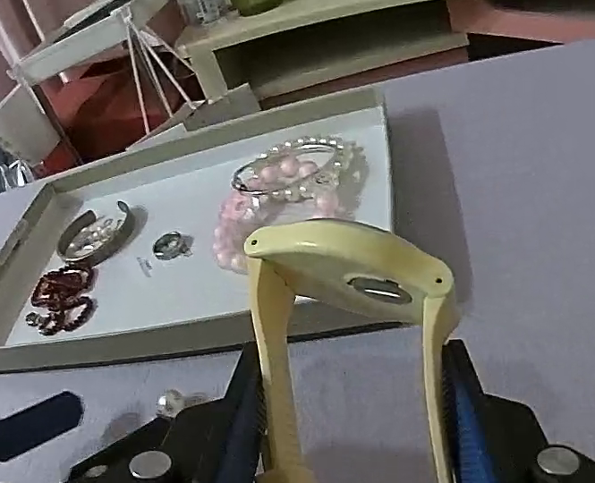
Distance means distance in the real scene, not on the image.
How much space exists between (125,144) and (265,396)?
77.2cm

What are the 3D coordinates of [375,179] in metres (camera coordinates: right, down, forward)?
(0.047, -0.038, 0.330)

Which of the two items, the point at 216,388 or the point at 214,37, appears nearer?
the point at 216,388

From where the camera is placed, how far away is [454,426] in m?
0.100

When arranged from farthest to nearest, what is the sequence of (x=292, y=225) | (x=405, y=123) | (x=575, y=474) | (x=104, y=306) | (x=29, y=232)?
(x=29, y=232) → (x=405, y=123) → (x=104, y=306) → (x=292, y=225) → (x=575, y=474)

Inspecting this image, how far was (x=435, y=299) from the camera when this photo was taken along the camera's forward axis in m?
0.115

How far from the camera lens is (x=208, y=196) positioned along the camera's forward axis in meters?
0.383

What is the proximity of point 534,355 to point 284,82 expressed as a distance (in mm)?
639

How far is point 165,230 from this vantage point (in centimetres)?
37.1

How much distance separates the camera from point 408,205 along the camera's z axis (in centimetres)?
30.6

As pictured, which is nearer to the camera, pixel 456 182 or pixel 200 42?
pixel 456 182

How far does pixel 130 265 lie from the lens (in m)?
0.355

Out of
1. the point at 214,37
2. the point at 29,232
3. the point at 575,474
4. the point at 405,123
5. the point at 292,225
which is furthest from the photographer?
the point at 214,37

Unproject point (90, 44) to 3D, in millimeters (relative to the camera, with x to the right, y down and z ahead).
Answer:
(-296, -271, 704)

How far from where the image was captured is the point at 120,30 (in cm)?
69.1

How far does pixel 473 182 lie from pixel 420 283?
0.203m

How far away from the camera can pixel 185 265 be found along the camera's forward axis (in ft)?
1.096

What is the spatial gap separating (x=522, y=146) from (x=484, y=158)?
0.083ft

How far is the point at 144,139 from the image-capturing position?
767 millimetres

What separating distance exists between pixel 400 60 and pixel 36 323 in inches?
23.65

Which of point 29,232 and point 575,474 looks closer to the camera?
point 575,474

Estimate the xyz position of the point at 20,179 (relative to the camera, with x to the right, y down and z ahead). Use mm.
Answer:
(-527, -111, 947)

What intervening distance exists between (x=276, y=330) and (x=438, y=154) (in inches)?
9.43
